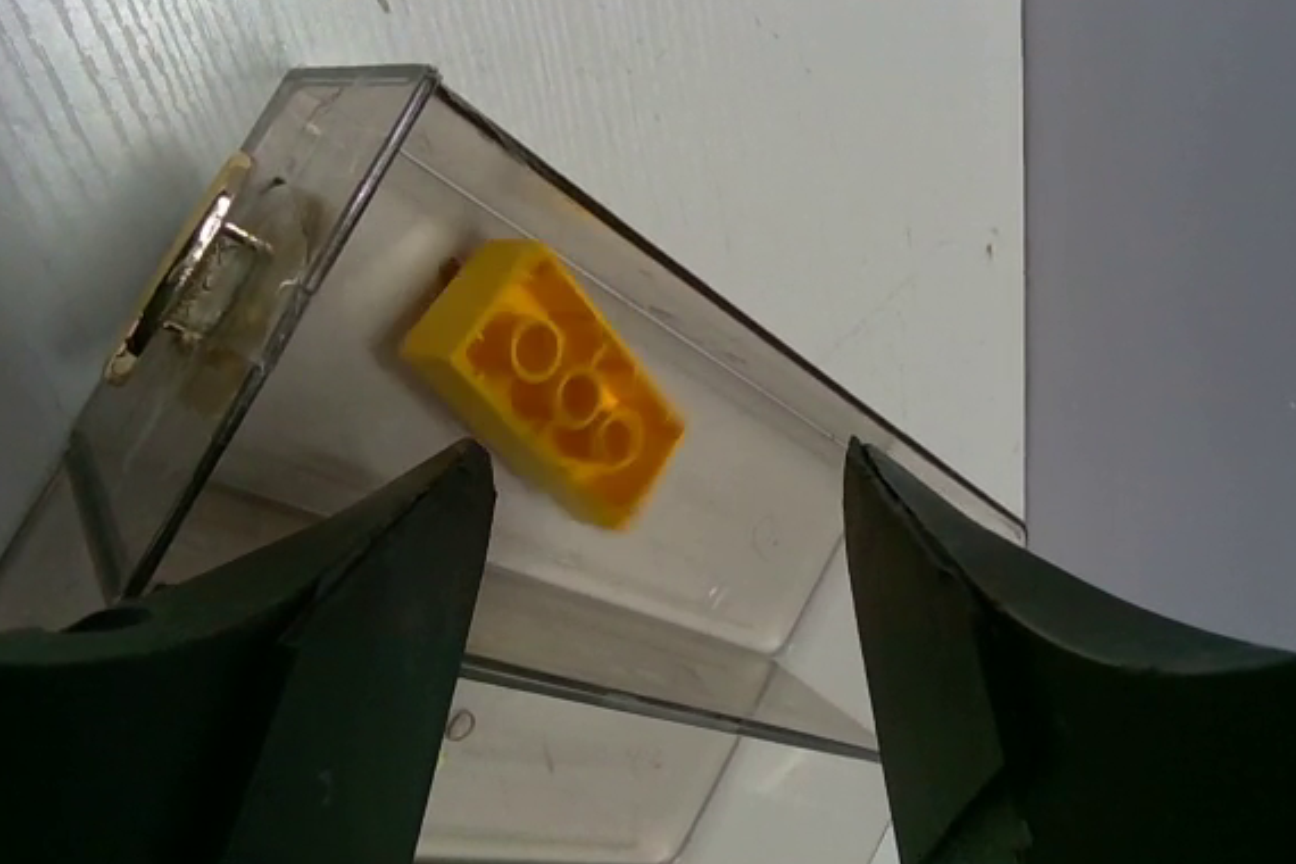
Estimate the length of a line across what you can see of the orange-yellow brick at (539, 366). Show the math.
True span ≈ 6.6 cm
Endpoints: (448, 282), (658, 477)
Span in pixels = sqrt((658 - 448)^2 + (477 - 282)^2) = 287 px
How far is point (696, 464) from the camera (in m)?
0.26
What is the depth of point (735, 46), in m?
0.23
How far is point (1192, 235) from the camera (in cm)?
29.6
